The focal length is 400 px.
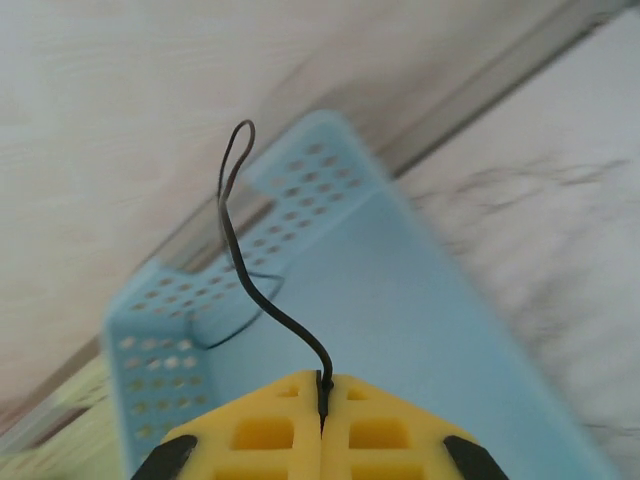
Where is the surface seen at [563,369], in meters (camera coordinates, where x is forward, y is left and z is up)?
(0.195, -0.121, -0.063)

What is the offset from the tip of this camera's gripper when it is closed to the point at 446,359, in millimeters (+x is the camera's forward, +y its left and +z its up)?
(128, -71, -30)

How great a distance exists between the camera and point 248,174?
229 mm

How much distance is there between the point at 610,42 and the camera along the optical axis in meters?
0.224

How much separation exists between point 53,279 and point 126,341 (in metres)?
0.064

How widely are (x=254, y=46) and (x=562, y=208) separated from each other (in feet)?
0.598

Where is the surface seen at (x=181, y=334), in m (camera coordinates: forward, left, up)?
(0.302, 0.106, -0.070)

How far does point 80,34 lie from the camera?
0.512ft

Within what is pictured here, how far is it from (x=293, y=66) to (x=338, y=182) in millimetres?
73

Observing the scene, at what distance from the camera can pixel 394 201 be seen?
17.4cm

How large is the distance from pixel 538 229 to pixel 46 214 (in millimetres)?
273

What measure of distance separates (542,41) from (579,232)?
0.420 feet

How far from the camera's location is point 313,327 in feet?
0.884

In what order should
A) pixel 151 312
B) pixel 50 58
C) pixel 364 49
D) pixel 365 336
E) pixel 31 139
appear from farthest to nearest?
pixel 151 312 → pixel 365 336 → pixel 364 49 → pixel 31 139 → pixel 50 58

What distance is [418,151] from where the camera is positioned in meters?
0.271

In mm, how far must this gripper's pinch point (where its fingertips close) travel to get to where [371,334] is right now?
159

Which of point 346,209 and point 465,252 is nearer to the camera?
point 465,252

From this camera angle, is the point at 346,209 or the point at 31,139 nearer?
the point at 31,139

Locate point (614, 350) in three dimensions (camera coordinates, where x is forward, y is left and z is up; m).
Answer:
(0.186, -0.140, -0.051)

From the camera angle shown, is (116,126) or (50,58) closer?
(50,58)

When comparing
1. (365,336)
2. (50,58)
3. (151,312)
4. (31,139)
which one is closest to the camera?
(50,58)

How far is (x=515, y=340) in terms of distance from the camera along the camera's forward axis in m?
0.209

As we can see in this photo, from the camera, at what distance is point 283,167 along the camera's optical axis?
224mm

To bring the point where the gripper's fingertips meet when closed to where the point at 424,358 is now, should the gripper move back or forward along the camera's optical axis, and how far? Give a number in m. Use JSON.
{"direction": "forward", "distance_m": 0.135}

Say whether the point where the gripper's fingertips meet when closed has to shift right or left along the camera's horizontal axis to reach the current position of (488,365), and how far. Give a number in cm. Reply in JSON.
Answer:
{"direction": "right", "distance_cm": 8.9}

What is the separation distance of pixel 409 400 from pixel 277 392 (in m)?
0.171

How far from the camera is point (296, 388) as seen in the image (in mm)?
82
